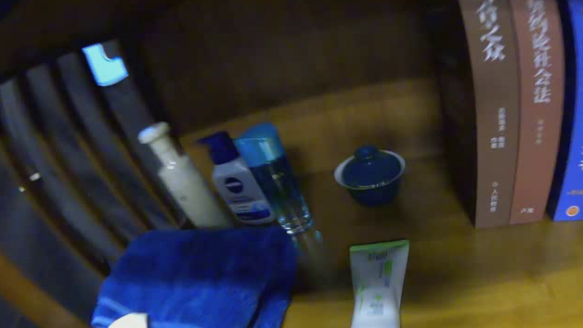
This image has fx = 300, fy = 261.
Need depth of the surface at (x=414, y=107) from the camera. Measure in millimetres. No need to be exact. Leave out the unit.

355

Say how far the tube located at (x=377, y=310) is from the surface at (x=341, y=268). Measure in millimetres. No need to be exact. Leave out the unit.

86

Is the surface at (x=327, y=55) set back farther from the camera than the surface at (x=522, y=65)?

yes

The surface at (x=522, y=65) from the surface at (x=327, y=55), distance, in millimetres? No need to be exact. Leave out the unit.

230

